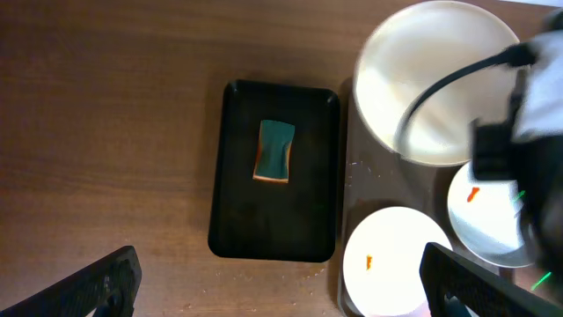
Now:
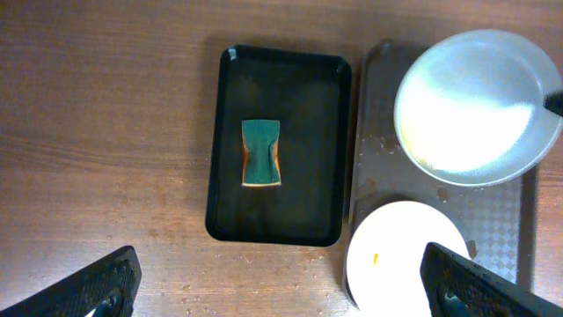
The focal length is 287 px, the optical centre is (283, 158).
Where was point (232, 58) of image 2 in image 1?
[235, 90]
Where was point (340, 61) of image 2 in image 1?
[331, 93]
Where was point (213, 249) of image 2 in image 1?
[213, 267]
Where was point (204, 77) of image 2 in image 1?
[208, 107]
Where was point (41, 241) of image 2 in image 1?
[47, 262]
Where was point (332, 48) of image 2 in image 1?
[322, 83]
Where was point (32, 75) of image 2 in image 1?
[50, 105]
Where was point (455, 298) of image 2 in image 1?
on the gripper
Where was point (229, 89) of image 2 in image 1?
[230, 118]
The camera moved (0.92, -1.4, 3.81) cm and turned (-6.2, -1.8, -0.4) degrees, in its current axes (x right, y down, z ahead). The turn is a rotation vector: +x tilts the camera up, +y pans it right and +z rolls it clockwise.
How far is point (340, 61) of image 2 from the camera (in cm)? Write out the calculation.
Same point in image 1: (331, 93)
Lens distortion: small
With the camera's turn undone = (331, 93) rotated by (6.2, 1.8, 0.4) degrees = (343, 59)
Parallax in x = 343 - 340 = 3 px, too small to triangulate
Depth by eye ≈ 41.6 cm
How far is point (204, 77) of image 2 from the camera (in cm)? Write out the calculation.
Same point in image 1: (208, 107)
Lens distortion: small
With the camera's turn undone = (208, 107) rotated by (6.2, 1.8, 0.4) degrees = (216, 74)
Parallax in x = 216 - 204 = 12 px
Pixels from centre = 216 - 283 = -67 px
Depth = (focal length × move right - pixels from centre × move ahead) / parallax = (287 × 0.92 - (-67) × 3.81) / 12 = (264.04 - (-255.27)) / 12 = 519.31 / 12 = 43.3 cm
